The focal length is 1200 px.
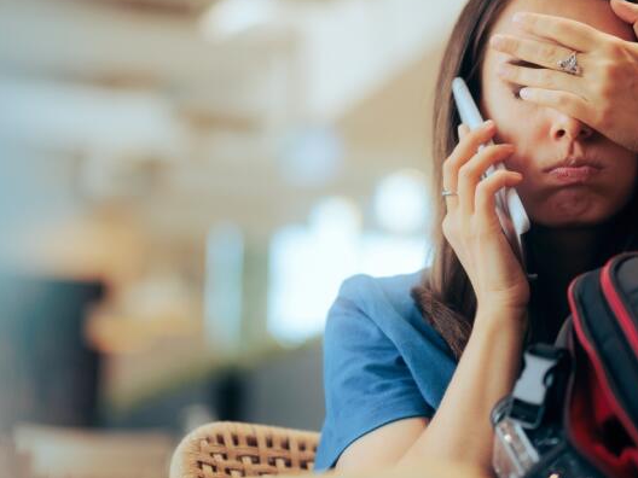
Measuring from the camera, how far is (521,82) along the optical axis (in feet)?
3.46

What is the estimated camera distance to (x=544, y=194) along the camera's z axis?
1.07 m

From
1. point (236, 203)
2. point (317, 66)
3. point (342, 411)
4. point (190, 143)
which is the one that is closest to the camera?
point (342, 411)

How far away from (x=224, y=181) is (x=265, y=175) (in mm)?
495

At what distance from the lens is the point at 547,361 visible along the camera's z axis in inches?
30.6

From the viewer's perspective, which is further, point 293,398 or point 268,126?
point 268,126

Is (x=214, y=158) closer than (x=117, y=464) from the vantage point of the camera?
No

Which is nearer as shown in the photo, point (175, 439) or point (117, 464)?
point (117, 464)

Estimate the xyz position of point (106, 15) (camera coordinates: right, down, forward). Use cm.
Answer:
(-133, -141, 759)

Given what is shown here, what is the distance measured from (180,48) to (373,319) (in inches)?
275

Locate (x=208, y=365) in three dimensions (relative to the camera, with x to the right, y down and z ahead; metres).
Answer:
(-0.86, 0.98, 9.32)

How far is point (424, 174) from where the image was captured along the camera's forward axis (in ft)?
28.6

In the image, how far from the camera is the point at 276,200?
36.3 ft

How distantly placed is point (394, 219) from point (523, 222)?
8840 mm

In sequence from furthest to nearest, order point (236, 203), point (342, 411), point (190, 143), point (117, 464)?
1. point (236, 203)
2. point (190, 143)
3. point (117, 464)
4. point (342, 411)

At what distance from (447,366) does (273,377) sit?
233 inches

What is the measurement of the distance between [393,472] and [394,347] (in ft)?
1.57

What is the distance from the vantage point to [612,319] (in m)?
0.77

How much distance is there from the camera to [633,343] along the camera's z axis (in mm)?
746

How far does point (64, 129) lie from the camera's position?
868cm

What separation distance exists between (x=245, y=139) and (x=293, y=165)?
3.94 feet

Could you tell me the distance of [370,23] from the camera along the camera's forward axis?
7.02 meters

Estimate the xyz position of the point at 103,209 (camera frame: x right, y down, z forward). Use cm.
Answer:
(-201, -28, 1127)
